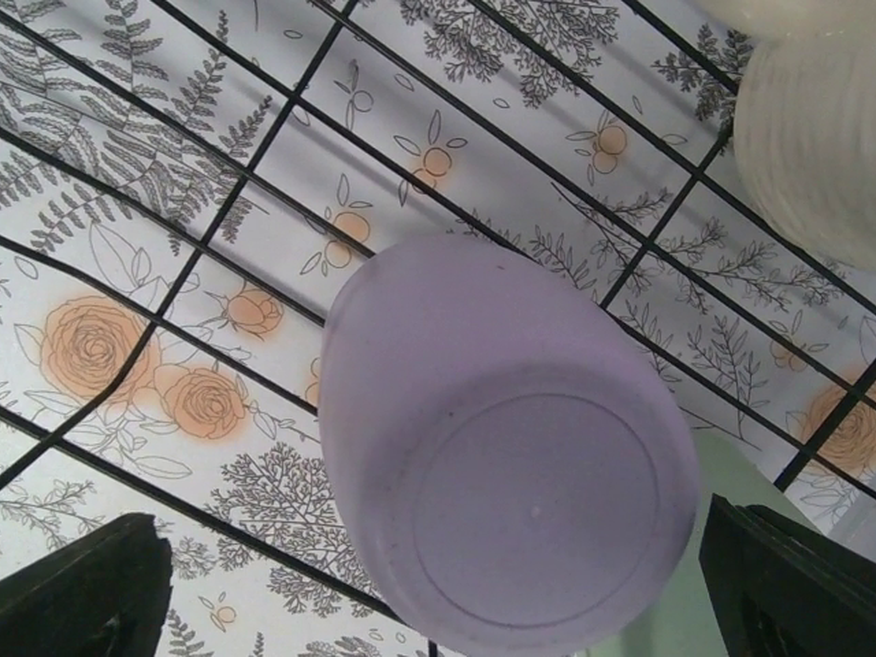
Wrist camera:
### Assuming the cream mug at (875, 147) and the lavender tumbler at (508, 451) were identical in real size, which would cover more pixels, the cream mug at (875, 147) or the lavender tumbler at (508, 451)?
the lavender tumbler

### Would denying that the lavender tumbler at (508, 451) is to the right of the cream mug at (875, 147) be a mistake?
no

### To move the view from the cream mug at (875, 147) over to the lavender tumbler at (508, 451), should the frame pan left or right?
left

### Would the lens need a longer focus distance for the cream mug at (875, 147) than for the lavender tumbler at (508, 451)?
yes

